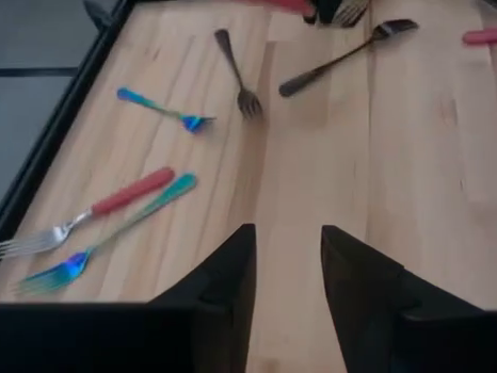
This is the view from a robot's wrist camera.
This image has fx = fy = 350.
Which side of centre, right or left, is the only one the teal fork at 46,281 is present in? Left
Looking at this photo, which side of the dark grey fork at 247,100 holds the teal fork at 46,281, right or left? Left
